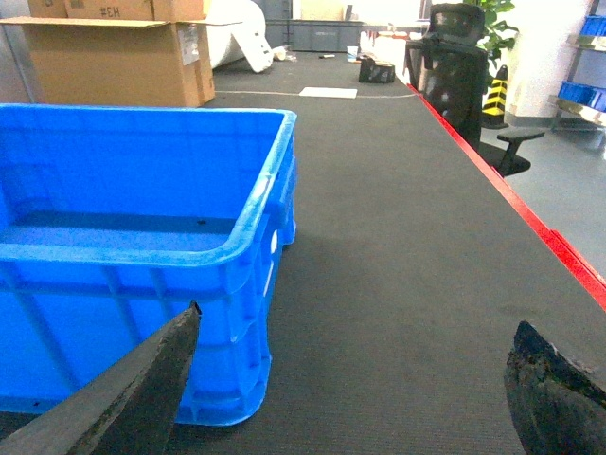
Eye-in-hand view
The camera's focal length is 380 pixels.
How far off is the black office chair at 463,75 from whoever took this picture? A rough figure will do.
151 centimetres

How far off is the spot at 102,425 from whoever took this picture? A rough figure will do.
6 centimetres

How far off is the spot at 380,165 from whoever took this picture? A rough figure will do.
81 centimetres

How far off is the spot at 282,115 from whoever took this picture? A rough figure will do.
47 centimetres

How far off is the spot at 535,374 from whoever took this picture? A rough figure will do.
9 centimetres

